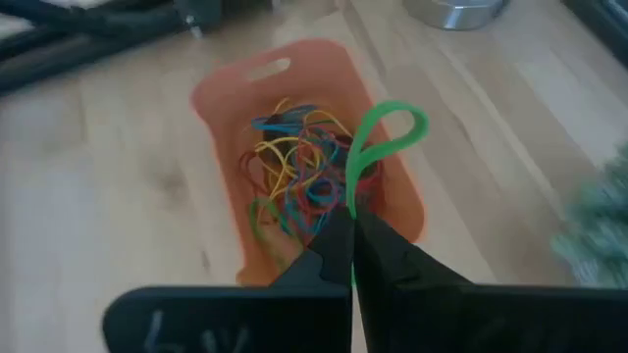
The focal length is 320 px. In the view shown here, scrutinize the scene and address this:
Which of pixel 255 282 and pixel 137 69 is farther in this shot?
pixel 137 69

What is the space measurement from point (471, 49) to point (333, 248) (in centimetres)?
37.5

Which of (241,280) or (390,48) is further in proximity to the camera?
(390,48)

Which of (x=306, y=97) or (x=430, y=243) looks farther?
(x=306, y=97)

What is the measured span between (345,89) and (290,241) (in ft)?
0.505

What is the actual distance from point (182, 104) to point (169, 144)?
5.1 centimetres

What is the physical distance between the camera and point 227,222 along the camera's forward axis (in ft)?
1.018

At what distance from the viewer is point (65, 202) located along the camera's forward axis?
32.8cm

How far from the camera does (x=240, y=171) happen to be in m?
0.319

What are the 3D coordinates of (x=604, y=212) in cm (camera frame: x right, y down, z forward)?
(19.3, 2.4, 20.8)

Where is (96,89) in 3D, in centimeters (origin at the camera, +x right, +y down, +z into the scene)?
(-25.6, -10.3, 37.6)

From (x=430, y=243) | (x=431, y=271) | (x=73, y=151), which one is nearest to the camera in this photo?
(x=431, y=271)

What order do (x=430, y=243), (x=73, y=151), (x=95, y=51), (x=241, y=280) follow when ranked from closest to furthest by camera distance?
1. (x=241, y=280)
2. (x=430, y=243)
3. (x=73, y=151)
4. (x=95, y=51)

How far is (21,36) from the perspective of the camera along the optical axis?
1.240 ft

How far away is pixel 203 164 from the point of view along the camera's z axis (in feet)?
1.093

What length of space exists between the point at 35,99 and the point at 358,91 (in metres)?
0.383

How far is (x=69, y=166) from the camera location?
0.343 m

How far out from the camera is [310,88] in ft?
1.077

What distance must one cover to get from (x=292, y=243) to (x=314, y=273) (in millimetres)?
238

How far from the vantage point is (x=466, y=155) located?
31.9 cm

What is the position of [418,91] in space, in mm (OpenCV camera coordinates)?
(117, -93, 348)

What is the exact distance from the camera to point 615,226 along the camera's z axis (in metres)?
0.199

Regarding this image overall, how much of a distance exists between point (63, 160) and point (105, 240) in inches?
4.40
